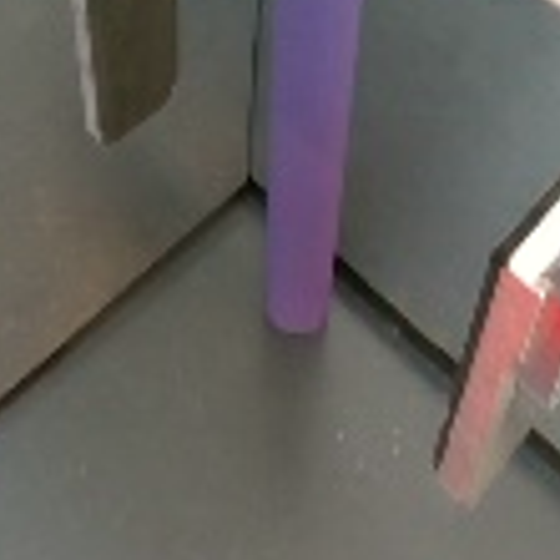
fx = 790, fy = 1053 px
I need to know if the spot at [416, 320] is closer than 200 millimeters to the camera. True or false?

false

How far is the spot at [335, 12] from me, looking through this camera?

286 millimeters

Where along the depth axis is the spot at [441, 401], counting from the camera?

360 millimeters

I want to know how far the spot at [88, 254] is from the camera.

365 millimeters

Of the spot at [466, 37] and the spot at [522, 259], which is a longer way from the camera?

the spot at [466, 37]

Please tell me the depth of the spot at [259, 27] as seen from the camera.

424 millimeters

